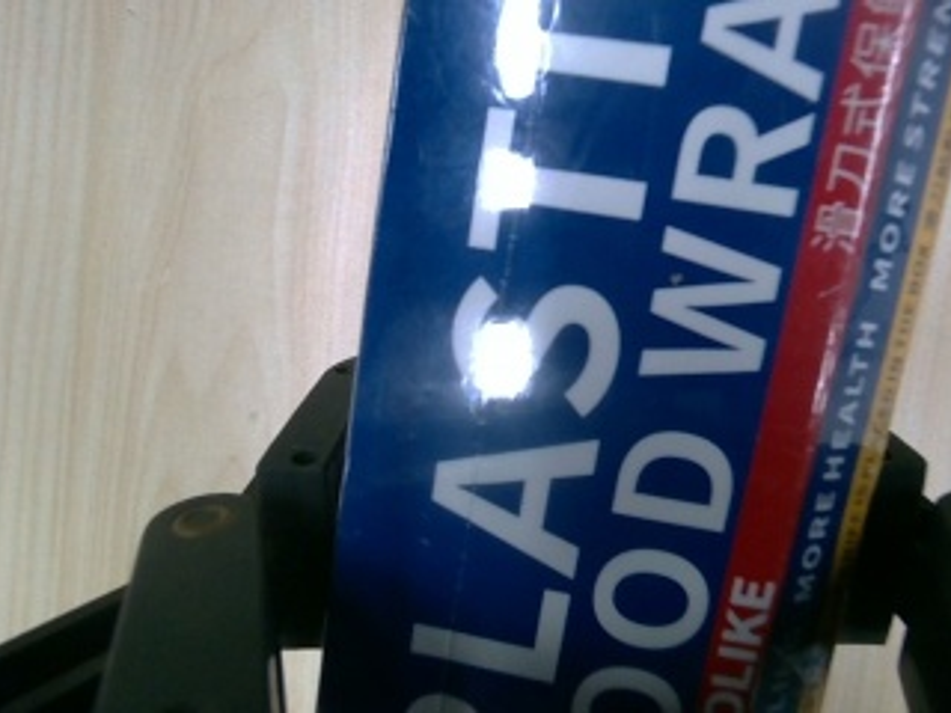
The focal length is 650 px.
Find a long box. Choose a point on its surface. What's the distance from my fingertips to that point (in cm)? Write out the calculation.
Where the fingertips would meet: at (554, 399), depth ≈ 11.4 cm
Long box: at (667, 161), depth ≈ 5.3 cm
Ahead = object depth − fingertip depth = 5.3 − 11.4 = -6.1 cm
Right of the fingertips ≈ 0.4 cm
Down from the fingertips ≈ -2.4 cm
Distance = √(ahead² + right² + down²) = √((-6.1)² + 0.4² + (-2.4)²) = 6.6 cm
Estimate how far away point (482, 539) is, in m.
0.063
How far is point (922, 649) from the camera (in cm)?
6.6
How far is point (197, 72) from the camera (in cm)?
19.7
